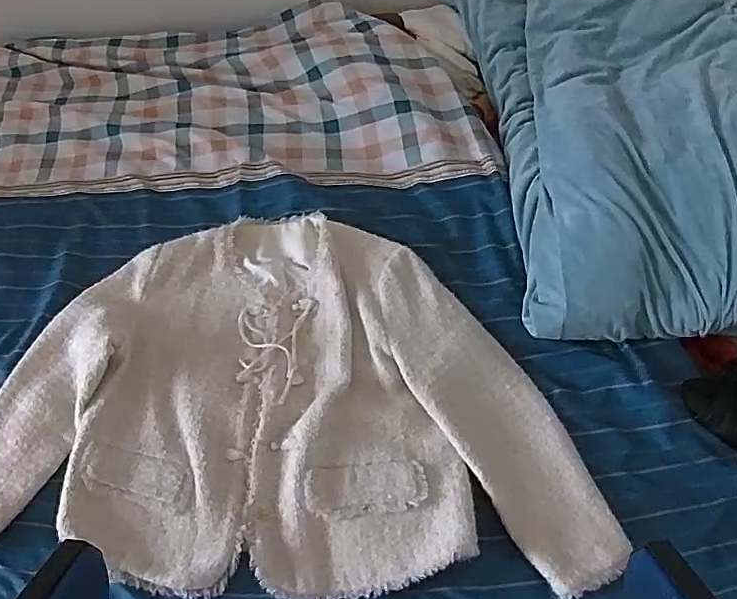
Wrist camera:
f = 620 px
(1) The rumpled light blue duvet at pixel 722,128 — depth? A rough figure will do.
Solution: I'd say 0.81 m.
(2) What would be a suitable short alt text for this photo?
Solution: Cream fringed jacket laid out on a bed
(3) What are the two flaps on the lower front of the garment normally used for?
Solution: Covering pockets
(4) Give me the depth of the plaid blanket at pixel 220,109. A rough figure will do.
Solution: The plaid blanket at pixel 220,109 sits about 1.10 m away.
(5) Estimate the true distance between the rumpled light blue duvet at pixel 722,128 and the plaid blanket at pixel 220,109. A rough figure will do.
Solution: Roughly 0.87 m.
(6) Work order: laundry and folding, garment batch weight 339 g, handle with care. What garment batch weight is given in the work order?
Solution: 339 g
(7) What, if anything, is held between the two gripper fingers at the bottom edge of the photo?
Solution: Nothing is gripped
